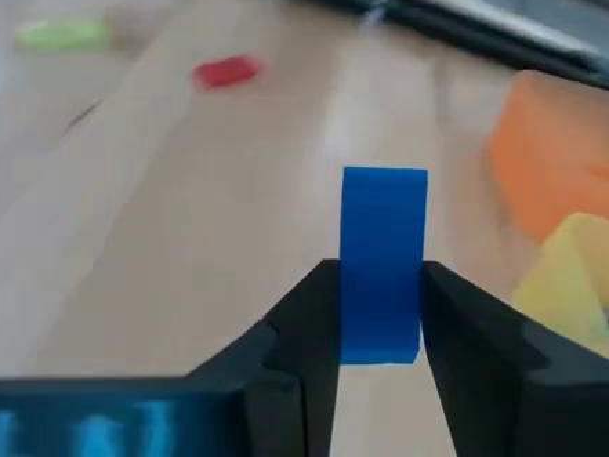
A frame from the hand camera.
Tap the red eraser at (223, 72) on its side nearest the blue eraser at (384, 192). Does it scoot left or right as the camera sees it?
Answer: left
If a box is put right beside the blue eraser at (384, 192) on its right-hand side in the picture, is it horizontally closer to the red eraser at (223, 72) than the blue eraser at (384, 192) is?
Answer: no
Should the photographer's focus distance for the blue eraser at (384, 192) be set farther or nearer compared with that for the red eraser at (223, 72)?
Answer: nearer
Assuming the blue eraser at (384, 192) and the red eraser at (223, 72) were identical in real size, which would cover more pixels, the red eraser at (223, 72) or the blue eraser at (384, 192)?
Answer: the blue eraser
